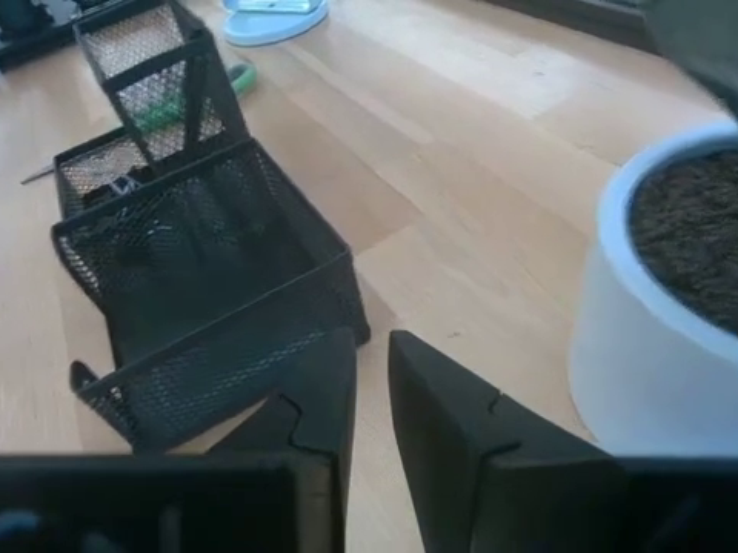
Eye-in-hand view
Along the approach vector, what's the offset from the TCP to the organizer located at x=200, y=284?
approx. 5.6 inches
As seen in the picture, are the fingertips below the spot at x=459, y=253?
yes
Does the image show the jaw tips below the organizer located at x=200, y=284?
yes
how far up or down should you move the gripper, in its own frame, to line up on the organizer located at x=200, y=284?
down 1.5 inches
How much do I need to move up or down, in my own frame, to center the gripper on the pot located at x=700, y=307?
up 0.4 inches
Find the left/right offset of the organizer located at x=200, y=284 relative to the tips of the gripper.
left 3.0 inches
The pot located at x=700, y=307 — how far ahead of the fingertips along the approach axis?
approx. 0.3 inches
